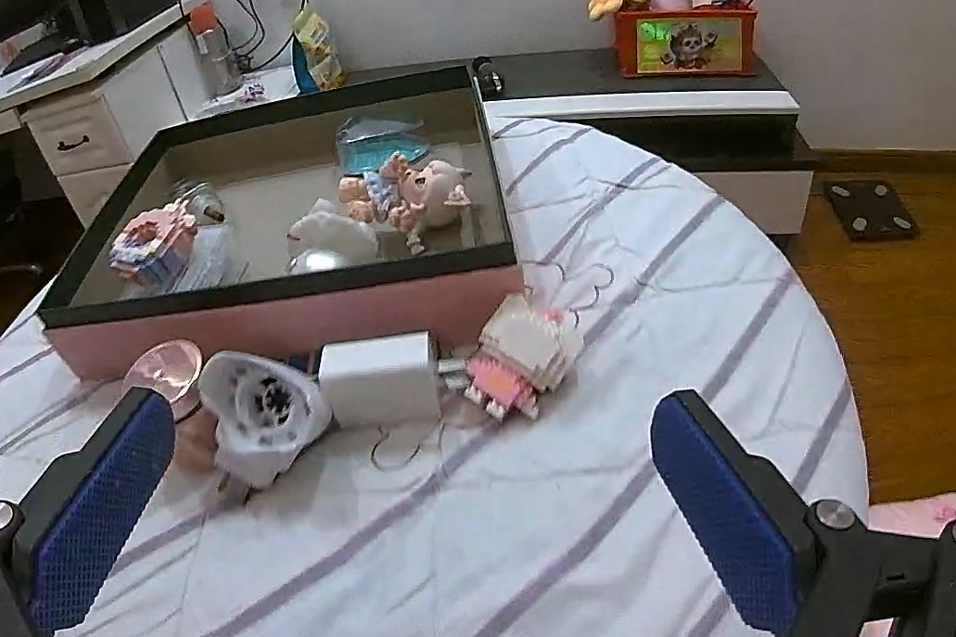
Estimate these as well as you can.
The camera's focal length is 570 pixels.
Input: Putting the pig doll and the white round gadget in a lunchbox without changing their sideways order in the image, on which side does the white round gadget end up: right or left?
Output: left
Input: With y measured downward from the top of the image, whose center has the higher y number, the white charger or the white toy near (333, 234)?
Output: the white charger
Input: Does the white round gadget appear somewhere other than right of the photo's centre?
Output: yes
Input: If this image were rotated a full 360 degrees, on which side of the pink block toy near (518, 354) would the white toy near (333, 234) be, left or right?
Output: left
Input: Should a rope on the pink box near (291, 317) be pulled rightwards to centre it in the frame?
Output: yes
